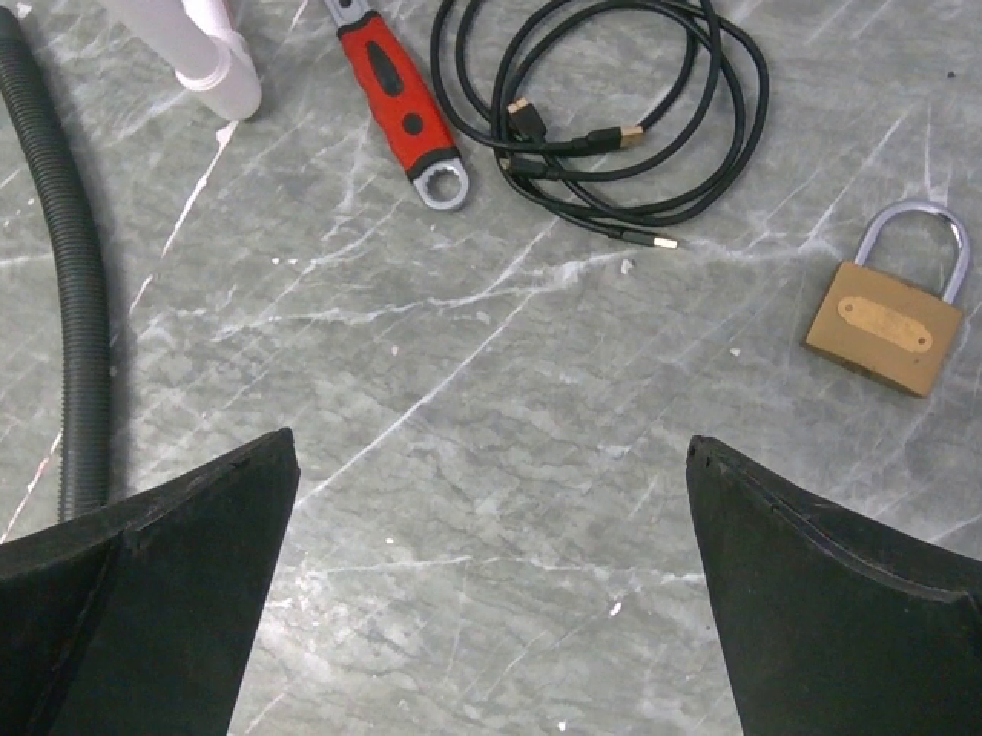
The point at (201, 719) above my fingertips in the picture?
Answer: No.
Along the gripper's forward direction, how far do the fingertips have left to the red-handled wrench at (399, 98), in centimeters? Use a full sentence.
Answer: Depth-wise, along the approach, the red-handled wrench at (399, 98) lies in front of the fingers by 28.9 centimeters.
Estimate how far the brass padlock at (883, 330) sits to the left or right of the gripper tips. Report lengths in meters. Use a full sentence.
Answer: To be in line with the brass padlock at (883, 330), the fingertips should slide 0.197 meters right.
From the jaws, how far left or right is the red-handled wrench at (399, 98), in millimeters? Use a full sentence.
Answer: Seen from the wrist camera, the red-handled wrench at (399, 98) is offset from the fingertips by 62 millimeters left.
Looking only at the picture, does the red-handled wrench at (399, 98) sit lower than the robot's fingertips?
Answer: No.
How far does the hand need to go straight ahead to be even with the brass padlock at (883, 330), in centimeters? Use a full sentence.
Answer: Counting only the direction the gripper points, the brass padlock at (883, 330) is ahead of the jaw tips by 15.4 centimeters.
